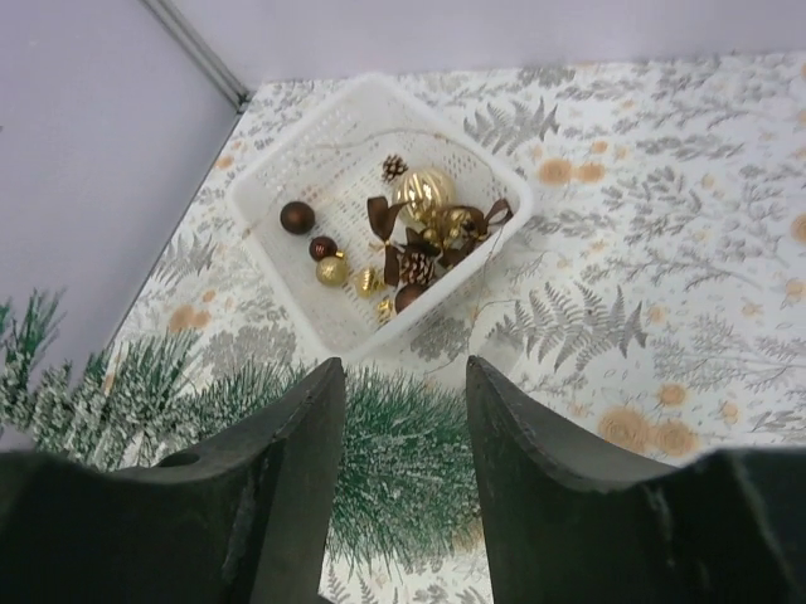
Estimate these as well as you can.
Operator: Compute the distance between the fingertips and the large glossy gold ball at [426, 191]. Use cm.
Robot: Roughly 43.4 cm.
